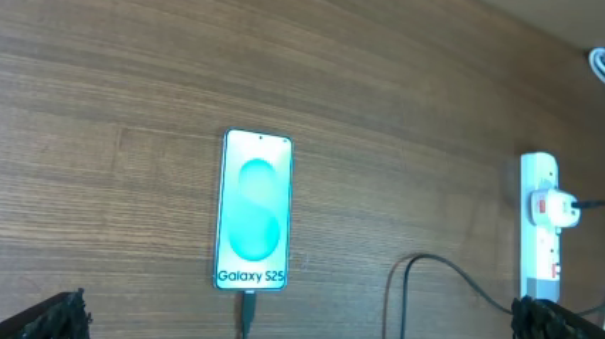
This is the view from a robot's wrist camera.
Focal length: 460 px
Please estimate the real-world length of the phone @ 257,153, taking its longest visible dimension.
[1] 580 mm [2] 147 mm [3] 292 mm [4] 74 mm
2
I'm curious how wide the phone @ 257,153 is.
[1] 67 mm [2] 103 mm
1
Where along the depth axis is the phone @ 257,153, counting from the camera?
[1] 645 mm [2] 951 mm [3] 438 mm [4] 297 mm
3
